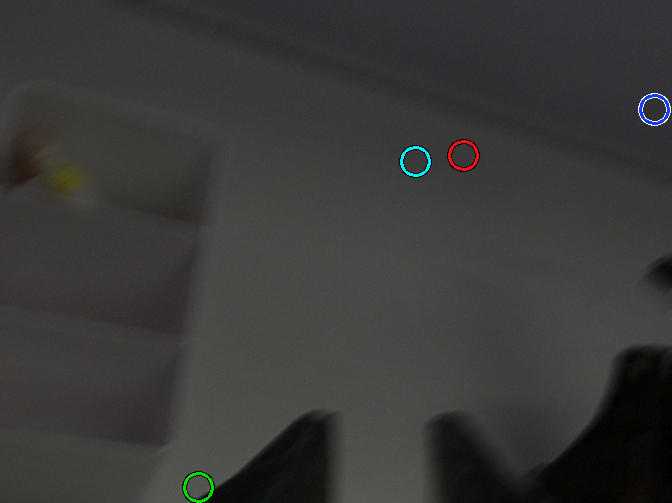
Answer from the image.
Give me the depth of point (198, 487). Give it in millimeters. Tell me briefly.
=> The photo places point (198, 487) at a depth of 420 millimetres.
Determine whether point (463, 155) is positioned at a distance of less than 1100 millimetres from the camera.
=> yes
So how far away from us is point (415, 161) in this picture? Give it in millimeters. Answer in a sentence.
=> Relative to the camera, point (415, 161) sits at a depth of 665 millimetres.
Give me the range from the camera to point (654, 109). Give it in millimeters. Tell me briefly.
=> Point (654, 109) has a depth from the camera of 812 millimetres.
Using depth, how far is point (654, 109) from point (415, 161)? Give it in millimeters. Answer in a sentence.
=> A string stretched from point (654, 109) to point (415, 161) would measure 312 millimetres.
